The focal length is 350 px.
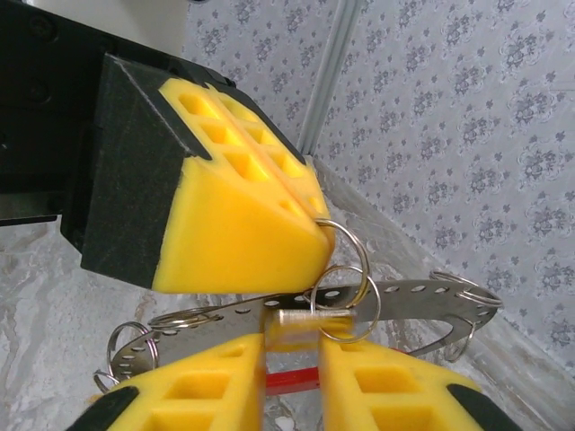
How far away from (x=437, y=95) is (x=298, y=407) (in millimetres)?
572

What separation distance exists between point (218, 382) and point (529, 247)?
62.8 cm

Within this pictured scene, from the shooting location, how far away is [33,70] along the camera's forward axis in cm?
8.6

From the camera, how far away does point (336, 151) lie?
2.883 feet

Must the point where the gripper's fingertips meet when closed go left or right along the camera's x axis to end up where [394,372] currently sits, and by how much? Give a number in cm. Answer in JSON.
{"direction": "right", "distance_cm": 2.1}

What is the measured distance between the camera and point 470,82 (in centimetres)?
59.5

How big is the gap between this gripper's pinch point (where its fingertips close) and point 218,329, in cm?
2.3

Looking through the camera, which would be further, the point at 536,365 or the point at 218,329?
the point at 536,365

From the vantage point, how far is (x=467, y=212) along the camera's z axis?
0.63 metres

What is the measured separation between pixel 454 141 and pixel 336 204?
0.25 meters

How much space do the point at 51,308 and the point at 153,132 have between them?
0.41 metres

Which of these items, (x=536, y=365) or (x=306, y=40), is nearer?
(x=536, y=365)

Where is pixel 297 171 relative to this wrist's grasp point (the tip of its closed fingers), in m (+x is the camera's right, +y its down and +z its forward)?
(0.002, -0.049, 0.012)

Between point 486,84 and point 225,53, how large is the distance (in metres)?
0.48

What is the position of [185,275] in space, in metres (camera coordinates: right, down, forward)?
(-0.024, 0.014, 0.081)

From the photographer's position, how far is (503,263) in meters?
0.59

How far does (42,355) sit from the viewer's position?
346 mm

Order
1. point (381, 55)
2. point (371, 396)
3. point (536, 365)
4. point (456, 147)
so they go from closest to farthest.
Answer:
point (371, 396)
point (536, 365)
point (456, 147)
point (381, 55)

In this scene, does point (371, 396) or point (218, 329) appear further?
point (218, 329)

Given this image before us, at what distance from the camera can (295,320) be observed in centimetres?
8.6

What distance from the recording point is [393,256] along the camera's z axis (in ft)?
2.09

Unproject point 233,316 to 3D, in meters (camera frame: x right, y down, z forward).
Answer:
(-0.016, 0.028, 0.099)

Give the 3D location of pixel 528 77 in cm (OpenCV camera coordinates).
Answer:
(36.4, -21.0, 52.6)

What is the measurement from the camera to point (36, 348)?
0.35 m

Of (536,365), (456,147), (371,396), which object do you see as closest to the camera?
(371,396)

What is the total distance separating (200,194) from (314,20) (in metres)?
0.80

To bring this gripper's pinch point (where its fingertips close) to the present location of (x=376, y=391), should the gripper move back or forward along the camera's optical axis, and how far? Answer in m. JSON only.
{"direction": "back", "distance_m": 0.020}
